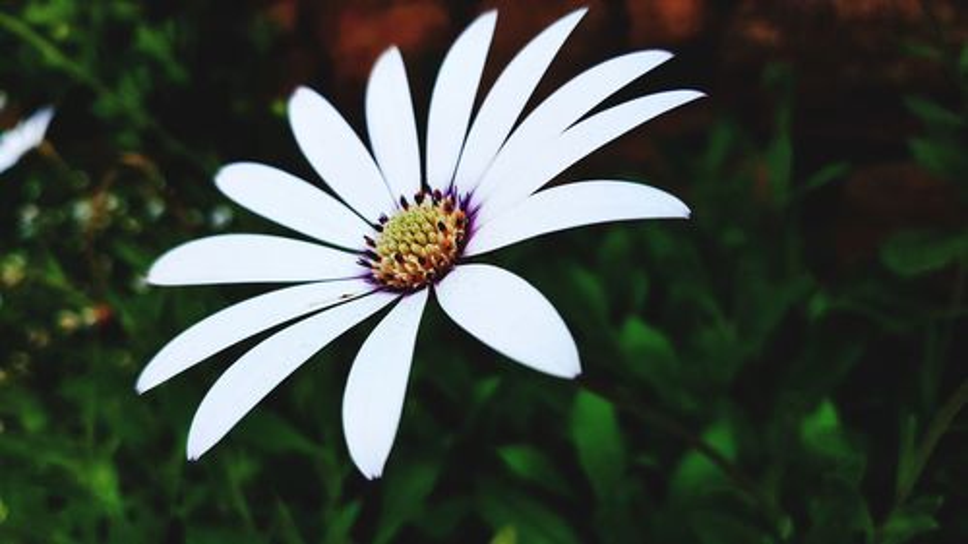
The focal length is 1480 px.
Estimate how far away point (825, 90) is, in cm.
24.0
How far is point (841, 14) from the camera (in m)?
0.232
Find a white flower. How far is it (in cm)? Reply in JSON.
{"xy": [409, 231], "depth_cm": 16.7}
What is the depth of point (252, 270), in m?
0.161
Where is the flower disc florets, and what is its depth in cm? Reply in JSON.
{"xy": [417, 241], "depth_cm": 16.7}
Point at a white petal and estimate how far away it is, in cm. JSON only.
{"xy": [242, 326], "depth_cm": 14.9}
